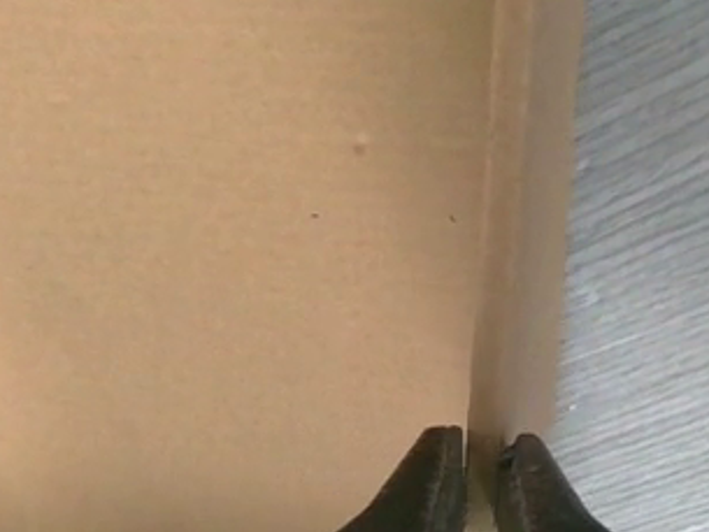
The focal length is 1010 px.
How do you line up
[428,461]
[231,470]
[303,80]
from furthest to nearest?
[231,470] > [303,80] > [428,461]

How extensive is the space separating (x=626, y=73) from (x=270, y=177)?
76 millimetres

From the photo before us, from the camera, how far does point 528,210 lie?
0.468 ft

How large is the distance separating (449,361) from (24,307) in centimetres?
9.8

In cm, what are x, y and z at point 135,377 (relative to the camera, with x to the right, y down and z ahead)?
(-4.8, 2.6, 23.5)

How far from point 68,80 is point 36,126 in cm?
1.3

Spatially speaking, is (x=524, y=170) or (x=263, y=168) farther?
(x=263, y=168)

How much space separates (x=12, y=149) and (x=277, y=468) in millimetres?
90

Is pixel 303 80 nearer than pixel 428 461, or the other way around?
pixel 428 461

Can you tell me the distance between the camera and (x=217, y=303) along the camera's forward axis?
0.23 meters

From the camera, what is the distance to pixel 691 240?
8.27 inches

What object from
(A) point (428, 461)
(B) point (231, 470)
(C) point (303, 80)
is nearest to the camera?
(A) point (428, 461)

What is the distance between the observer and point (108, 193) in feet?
0.74

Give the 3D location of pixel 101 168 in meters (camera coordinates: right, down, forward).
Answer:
(-0.052, -0.020, 0.225)

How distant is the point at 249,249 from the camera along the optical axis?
0.22 m

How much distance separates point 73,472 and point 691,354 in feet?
0.48

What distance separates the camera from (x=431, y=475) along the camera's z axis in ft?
0.39

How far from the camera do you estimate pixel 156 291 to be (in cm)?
22.8

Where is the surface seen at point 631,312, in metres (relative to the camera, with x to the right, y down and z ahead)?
(0.062, 0.010, 0.219)

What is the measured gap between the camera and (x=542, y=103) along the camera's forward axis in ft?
0.47

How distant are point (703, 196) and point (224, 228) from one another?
0.334 ft

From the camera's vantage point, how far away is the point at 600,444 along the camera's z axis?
232mm
